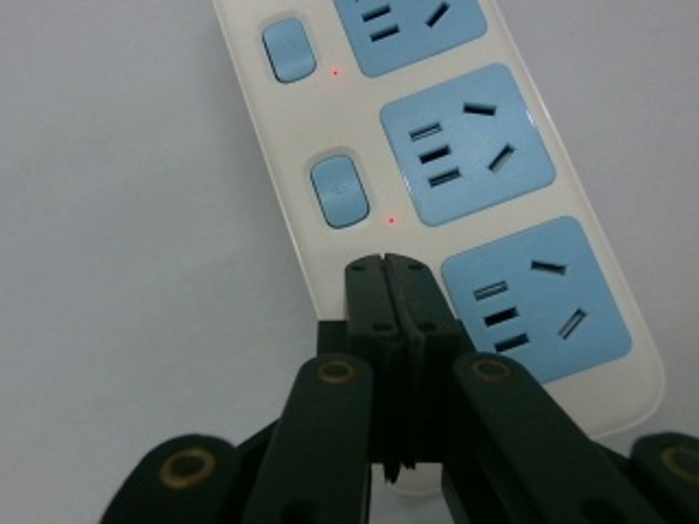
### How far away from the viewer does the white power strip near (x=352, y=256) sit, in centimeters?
11.6cm

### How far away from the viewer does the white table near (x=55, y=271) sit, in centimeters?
15.5cm

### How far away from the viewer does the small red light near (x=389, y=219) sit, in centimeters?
11.6cm

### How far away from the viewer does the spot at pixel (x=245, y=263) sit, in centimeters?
14.9cm

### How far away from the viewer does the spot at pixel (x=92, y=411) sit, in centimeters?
14.6cm

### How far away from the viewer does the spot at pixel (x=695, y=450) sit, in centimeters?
5.7cm

